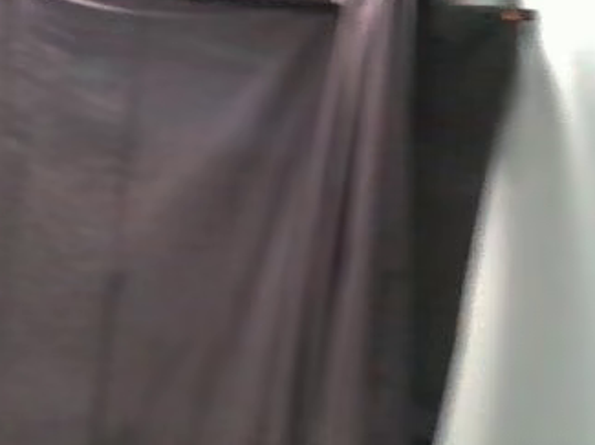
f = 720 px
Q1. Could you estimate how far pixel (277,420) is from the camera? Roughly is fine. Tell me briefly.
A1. It's about 1.1 metres away.

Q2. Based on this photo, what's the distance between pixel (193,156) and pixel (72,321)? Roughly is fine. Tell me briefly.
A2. Roughly 0.4 metres in a straight line.

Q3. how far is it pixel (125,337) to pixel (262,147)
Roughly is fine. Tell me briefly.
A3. Roughly 0.4 metres.

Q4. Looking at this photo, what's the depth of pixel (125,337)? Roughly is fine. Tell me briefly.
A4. Depth: 1.3 metres.

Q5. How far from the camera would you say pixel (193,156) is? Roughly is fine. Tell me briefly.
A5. Close to 1.3 metres.

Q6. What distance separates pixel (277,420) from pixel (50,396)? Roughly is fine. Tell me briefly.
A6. They're about 0.4 metres apart.

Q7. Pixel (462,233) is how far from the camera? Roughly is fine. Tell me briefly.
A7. I'd estimate 1.3 metres.

